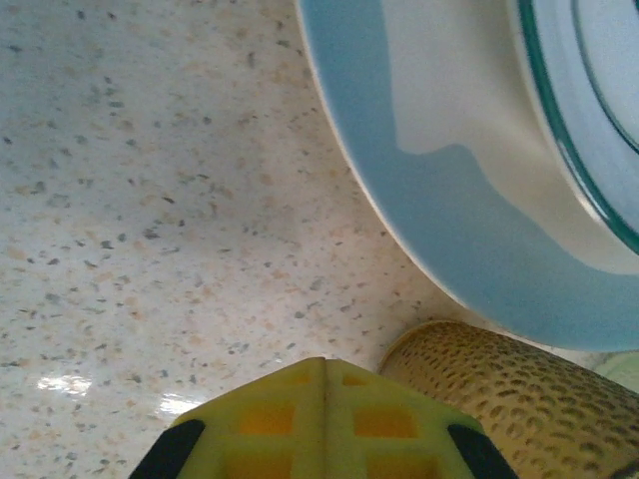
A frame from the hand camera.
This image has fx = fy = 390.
**Question:** Estimate, in the real 3D scene, the distance from pixel column 423, row 316 to pixel column 445, row 89. No need to be exact.
**Answer:** 8 cm or so.

**Question:** For the log: distance between pixel column 584, row 166 and pixel column 314, row 243? No need to be exact.
**Answer:** The distance is about 8 cm.

**Question:** How far off is pixel column 464, row 84 from whoever took this picture? No need to be exact.
**Answer:** Approximately 10 cm.

